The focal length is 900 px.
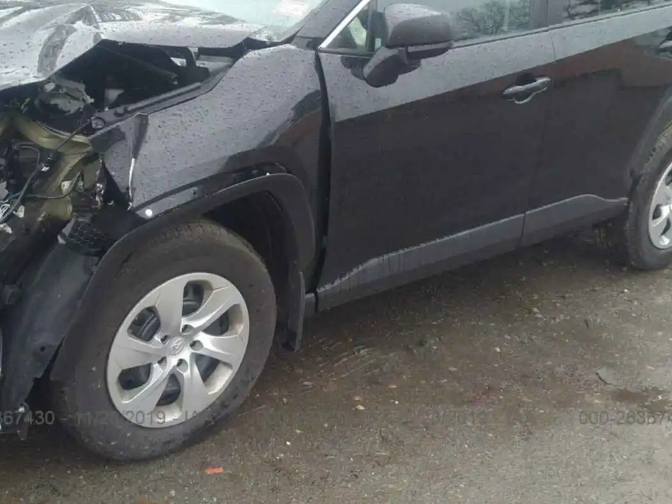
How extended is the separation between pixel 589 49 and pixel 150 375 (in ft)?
7.73

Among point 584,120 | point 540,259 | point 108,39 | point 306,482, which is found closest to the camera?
point 108,39

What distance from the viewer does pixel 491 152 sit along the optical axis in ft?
12.2

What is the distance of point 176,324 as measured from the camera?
2909mm

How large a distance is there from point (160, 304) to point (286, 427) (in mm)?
800

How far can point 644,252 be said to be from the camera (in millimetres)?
4835

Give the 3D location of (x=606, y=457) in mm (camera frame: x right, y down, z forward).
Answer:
(968, 739, 3444)

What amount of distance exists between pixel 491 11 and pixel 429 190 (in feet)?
2.60

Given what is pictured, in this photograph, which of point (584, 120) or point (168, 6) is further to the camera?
point (584, 120)

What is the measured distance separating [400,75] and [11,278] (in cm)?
157

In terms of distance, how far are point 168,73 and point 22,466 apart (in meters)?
1.39

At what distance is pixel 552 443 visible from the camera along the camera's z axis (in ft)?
11.4

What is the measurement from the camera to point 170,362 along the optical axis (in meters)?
2.95

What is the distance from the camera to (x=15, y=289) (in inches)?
100

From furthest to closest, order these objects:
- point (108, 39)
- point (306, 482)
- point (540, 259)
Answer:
point (540, 259)
point (306, 482)
point (108, 39)

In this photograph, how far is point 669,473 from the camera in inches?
134

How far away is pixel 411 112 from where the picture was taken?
335 cm

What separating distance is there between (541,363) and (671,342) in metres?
0.72

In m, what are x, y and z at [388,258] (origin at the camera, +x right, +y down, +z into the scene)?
(0.20, 0.02, 3.57)

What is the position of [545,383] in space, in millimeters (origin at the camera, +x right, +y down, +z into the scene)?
(859, 536, 3888)

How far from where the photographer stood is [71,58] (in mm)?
2465

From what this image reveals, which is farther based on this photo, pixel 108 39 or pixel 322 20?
pixel 322 20

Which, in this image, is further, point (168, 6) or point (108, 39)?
point (168, 6)
